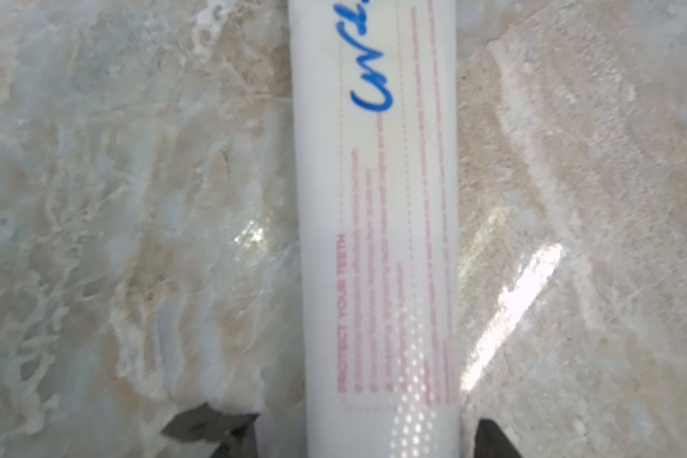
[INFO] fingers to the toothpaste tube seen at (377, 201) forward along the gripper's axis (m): 0.02
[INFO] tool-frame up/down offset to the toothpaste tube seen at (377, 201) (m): up: 0.04
